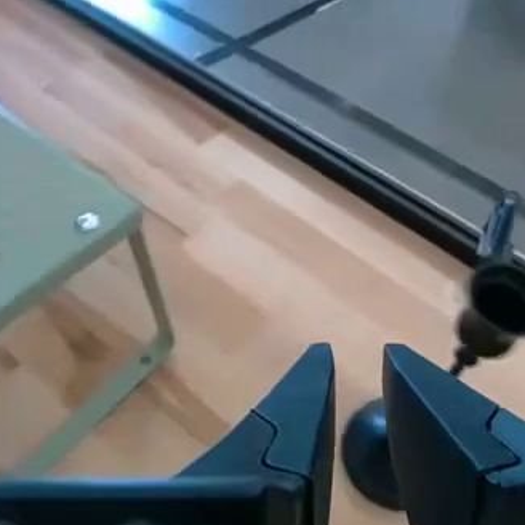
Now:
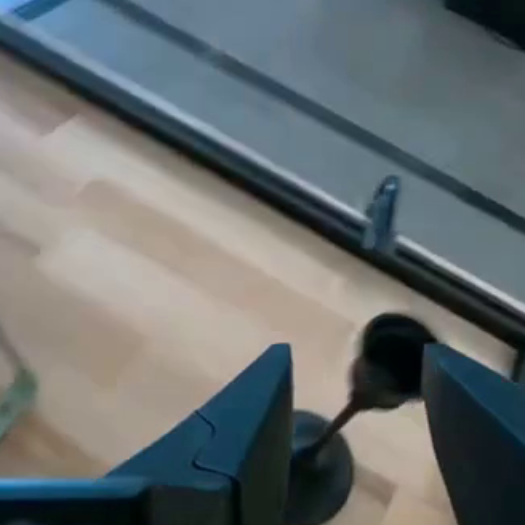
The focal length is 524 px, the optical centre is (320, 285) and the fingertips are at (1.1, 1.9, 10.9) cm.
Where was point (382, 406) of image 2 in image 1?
[491, 354]
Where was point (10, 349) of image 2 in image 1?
[159, 305]
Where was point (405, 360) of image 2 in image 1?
[514, 307]
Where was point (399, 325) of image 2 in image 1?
[507, 275]
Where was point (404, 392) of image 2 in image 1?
[514, 331]
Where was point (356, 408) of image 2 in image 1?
[462, 365]
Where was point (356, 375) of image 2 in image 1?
[462, 328]
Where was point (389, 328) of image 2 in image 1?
[498, 277]
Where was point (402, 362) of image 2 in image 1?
[510, 309]
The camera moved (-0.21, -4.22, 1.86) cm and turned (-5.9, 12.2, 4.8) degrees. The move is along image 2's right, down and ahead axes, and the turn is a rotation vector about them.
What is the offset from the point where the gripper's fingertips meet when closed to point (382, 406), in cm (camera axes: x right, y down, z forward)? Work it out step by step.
Match in image 1: (491, 354)
Lens distortion: small
With the camera's turn undone = (491, 354) rotated by (5.9, -12.2, -4.8) degrees = (376, 288)
Disparity in y = 288 − 406 = -118 px
Pixels from centre = 288 − 285 = 3 px
Depth = (focal length × move down − pixels from centre × move ahead) ÷ disparity = (524 × (-4.22) − 3 × 1.86) ÷ (-118) = (-2211.28 − 5.58) ÷ (-118) = -2216.86 ÷ (-118) = 18.8 cm
Right of the camera = (x − centre x) × depth ÷ focal length = (382 − 320) × 18.8 ÷ 524 = 2.2 cm
Down from the camera = (y − centre y) × depth ÷ focal length = (406 − 285) × 18.8 ÷ 524 = 4.3 cm
Offset = (right, down, depth) − fingertips = (2.2, 4.3, 18.8) − (1.1, 1.9, 10.9) = (1.1, 2.4, 7.9) cm
Between the fingers? no
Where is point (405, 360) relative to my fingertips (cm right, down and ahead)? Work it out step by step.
Match in image 1: (514, 307)
Lens distortion: small
With the camera's turn undone = (514, 307) rotated by (5.9, -12.2, -4.8) degrees = (394, 242)
Disparity in y = 242 − 360 = -118 px
Pixels from centre = 242 − 285 = -43 px
Depth = (focal length × move down − pixels from centre × move ahead) ÷ disparity = (524 × (-4.22) − (-43) × 1.86) ÷ (-118) = (-2211.28 − (-79.98)) ÷ (-118) = -2131.3 ÷ (-118) = 18.1 cm
Right of the camera = (x − centre x) × depth ÷ focal length = (405 − 320) × 18.1 ÷ 524 = 2.9 cm
Down from the camera = (y − centre y) × depth ÷ focal length = (360 − 285) × 18.1 ÷ 524 = 2.6 cm
Offset = (right, down, depth) − fingertips = (2.9, 2.6, 18.1) − (1.1, 1.9, 10.9) = (1.8, 0.7, 7.2) cm
Between the fingers? no
